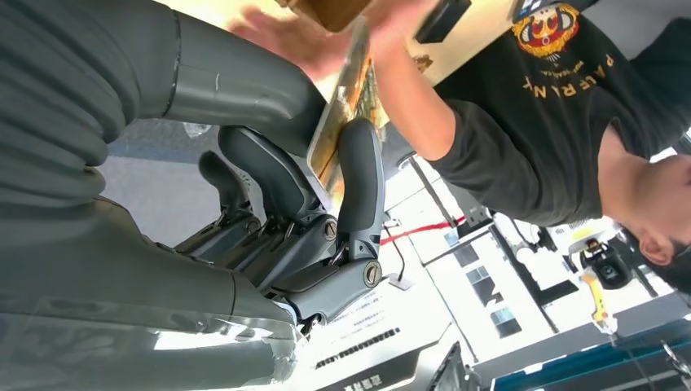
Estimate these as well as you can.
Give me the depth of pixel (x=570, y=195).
0.536 m
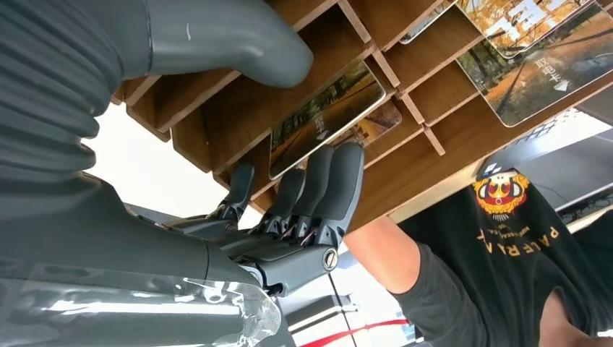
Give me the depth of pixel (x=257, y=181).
0.157 m
